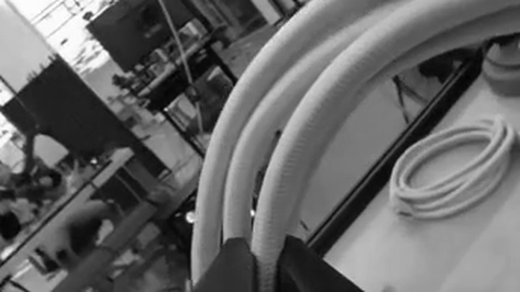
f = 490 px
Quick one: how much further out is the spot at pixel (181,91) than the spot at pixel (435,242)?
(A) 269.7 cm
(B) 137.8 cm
(A) 269.7 cm
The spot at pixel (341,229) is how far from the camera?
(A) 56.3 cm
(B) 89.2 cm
(A) 56.3 cm
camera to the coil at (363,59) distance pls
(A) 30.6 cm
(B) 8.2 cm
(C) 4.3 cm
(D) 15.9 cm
(B) 8.2 cm
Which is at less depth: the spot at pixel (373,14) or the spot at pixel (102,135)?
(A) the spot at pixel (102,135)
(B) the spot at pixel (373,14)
(B) the spot at pixel (373,14)
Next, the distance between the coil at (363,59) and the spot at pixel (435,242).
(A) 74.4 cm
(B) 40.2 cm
(B) 40.2 cm
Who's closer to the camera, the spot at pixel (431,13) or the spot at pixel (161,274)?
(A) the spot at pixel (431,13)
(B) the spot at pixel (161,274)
(A) the spot at pixel (431,13)
